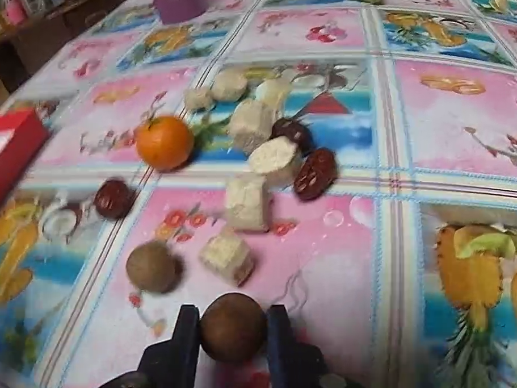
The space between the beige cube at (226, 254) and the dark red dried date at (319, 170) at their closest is 3.9cm.
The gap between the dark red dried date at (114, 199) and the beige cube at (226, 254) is 7.1cm.
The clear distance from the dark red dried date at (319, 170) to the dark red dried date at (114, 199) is 9.3cm.
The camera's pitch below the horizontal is 46 degrees.
